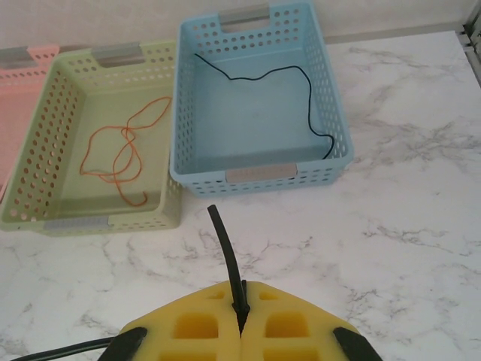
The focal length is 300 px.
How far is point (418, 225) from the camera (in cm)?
36.1
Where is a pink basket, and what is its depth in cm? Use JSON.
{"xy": [24, 65], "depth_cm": 52.1}
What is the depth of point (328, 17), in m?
0.507
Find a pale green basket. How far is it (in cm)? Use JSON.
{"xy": [95, 88], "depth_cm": 52.3}
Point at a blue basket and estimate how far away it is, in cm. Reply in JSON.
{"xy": [243, 138], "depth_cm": 44.9}
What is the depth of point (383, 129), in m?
0.426
